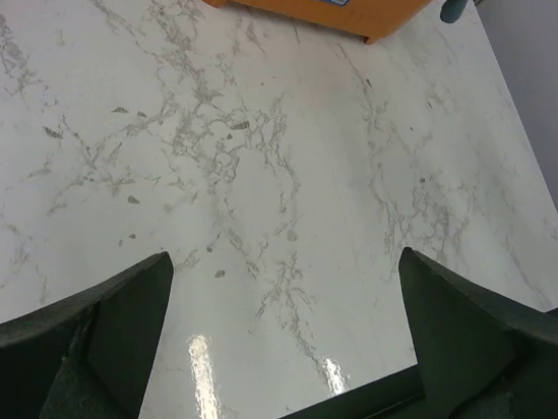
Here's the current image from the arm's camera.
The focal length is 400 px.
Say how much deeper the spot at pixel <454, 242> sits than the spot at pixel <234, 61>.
about 3.5 in
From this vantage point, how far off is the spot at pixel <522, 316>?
about 3.2 in
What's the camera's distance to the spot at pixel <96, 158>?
about 14.1 in
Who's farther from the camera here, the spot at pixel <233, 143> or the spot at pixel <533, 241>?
the spot at pixel <533, 241>
